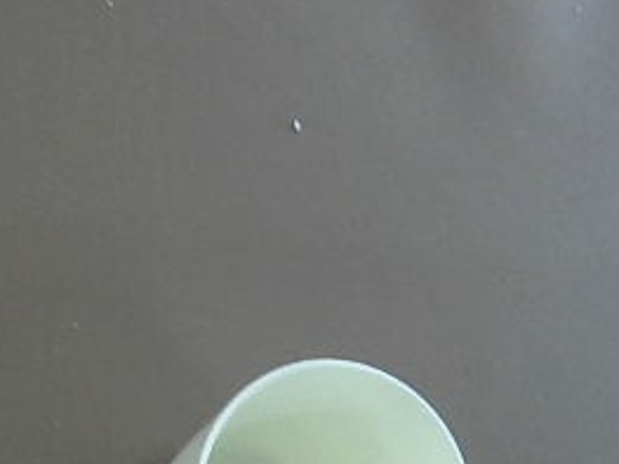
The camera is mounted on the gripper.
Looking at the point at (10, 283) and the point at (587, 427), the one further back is the point at (587, 427).
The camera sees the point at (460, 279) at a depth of 40.1 centimeters.
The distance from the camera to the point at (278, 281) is 37.2 centimeters.
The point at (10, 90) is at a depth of 35.5 centimeters.
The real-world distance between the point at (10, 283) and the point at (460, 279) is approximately 16.1 centimeters.
